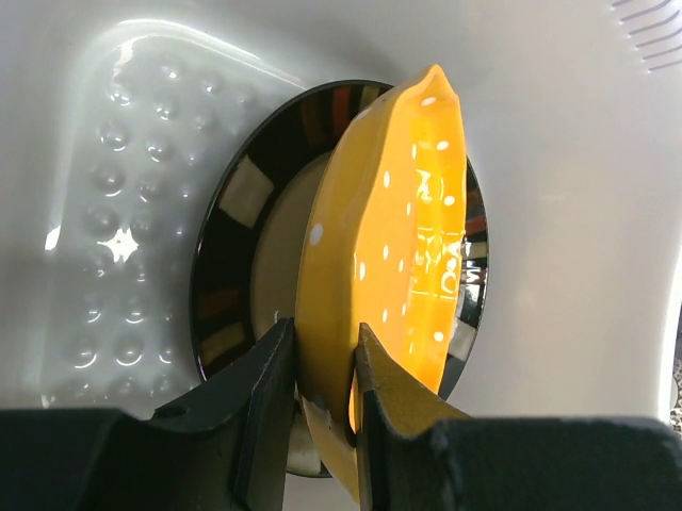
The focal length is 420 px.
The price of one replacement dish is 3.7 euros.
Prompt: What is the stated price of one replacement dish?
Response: 3.7 euros

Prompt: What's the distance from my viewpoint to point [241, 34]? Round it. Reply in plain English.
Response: It's roughly 8in from the lens.

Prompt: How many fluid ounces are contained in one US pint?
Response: One US pint contains 16 US fluid ounces.

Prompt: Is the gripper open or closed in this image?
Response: The gripper is closed around the edge of an item.

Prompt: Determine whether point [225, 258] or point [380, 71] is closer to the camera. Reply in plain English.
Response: It's point [225, 258].

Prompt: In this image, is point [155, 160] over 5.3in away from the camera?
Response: Yes.

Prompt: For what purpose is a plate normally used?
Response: A plate is normally used for serving and eating food.

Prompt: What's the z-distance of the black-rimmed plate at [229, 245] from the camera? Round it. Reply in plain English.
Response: The camera is 7in from the black-rimmed plate at [229, 245].

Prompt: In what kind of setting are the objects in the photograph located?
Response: The objects are inside a pale, smooth plastic tub or basin with raised bumps on part of its base.

